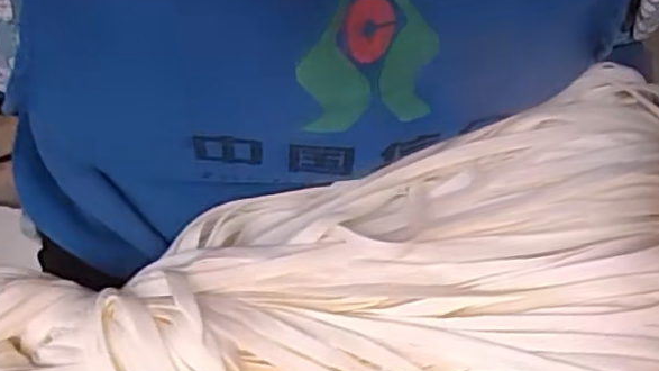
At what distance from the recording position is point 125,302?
1.033 ft

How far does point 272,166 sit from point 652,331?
0.622 ft

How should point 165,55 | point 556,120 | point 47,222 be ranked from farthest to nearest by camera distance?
point 47,222
point 556,120
point 165,55

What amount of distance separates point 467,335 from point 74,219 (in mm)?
223

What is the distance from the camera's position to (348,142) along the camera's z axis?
12.15 inches

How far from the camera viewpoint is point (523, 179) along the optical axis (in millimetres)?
340

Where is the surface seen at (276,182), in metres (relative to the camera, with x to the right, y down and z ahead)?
(-0.024, -0.001, 0.343)

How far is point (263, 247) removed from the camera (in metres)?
0.33

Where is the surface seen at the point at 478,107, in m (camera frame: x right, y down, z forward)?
(0.069, -0.036, 0.330)

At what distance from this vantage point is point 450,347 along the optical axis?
12.60 inches

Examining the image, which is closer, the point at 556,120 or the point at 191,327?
the point at 191,327

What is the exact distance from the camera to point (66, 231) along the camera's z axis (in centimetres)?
40.8

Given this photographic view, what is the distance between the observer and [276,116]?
297mm

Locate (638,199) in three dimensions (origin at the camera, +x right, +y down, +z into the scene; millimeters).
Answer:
(149, 7, 335)

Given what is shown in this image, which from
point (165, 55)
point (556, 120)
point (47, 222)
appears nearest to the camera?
point (165, 55)

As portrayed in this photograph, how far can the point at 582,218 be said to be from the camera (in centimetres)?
33.0

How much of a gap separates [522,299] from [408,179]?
0.261 feet

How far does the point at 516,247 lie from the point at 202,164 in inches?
5.85

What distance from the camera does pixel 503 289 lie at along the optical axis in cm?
32.4

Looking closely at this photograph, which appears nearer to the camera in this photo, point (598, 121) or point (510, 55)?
point (510, 55)

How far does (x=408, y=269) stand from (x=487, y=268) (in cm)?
3.8

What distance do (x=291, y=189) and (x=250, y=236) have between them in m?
0.03

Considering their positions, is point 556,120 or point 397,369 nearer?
point 397,369
